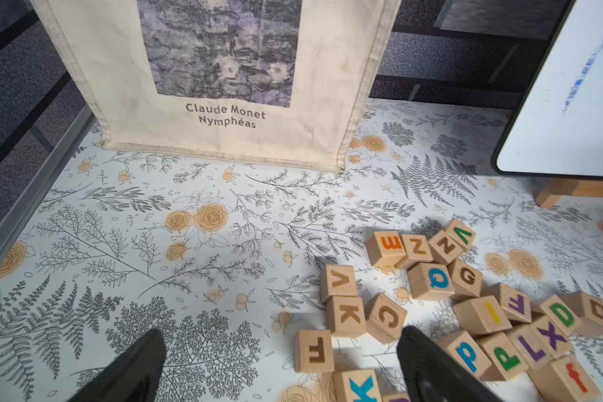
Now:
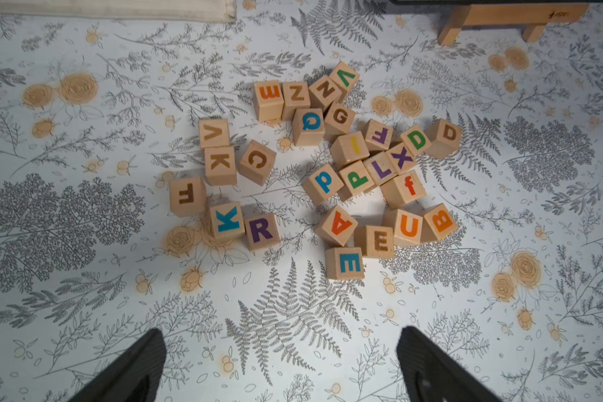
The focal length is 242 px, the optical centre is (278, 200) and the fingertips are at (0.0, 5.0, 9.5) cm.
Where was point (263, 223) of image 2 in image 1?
out of view
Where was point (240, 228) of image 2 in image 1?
out of view
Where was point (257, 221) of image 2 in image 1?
[398, 401]
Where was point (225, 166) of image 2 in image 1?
[355, 320]
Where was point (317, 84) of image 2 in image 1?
[436, 239]
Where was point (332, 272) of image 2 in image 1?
out of view
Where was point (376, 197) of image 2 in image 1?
[523, 381]
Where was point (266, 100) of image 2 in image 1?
[388, 250]
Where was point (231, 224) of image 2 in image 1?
out of view
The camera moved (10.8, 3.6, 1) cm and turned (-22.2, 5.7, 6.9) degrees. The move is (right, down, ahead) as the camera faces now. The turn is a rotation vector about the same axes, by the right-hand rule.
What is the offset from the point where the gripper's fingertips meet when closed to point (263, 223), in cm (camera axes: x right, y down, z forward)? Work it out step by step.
In image 1: out of view, so can't triangulate
Depth by eye: about 23.6 cm
Right of the camera: about -1.4 cm
Down from the camera: about 2.1 cm
Offset = (right, down, depth) - fingertips = (-1.4, 2.1, 23.6) - (0.0, 5.0, 9.5) = (-1.4, -2.9, 14.1) cm
Between the fingers? no
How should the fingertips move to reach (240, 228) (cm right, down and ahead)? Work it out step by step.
In image 1: out of view, so can't triangulate
Depth by eye: about 23.3 cm
Right of the camera: about -3.7 cm
Down from the camera: about 2.5 cm
Offset = (right, down, depth) - fingertips = (-3.7, 2.5, 23.3) - (0.0, 5.0, 9.5) = (-3.7, -2.5, 13.8) cm
Between the fingers? no
